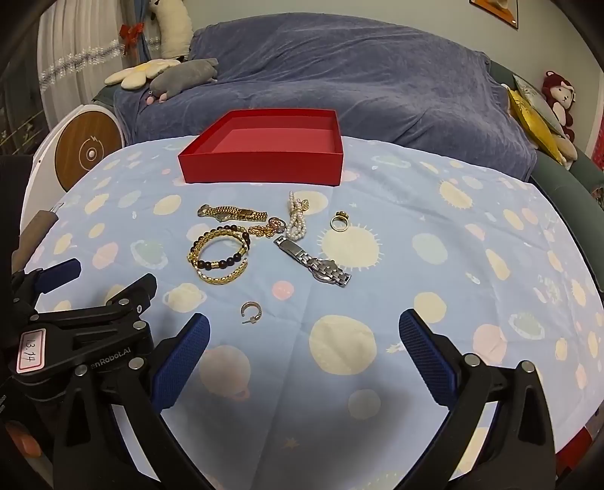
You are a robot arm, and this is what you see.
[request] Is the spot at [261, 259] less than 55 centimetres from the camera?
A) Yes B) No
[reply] A)
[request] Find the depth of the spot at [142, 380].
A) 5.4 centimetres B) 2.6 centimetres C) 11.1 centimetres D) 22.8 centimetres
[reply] A)
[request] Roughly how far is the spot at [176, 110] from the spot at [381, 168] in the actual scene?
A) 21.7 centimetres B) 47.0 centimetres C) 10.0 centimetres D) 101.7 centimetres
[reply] D)
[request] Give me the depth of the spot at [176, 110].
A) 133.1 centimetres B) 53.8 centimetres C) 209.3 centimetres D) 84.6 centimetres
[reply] D)
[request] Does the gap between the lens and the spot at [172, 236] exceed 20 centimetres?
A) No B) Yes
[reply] B)
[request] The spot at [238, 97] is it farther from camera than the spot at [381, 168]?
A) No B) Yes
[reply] B)
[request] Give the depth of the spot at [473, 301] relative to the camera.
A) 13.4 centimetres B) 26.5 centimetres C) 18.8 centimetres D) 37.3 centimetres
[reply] C)
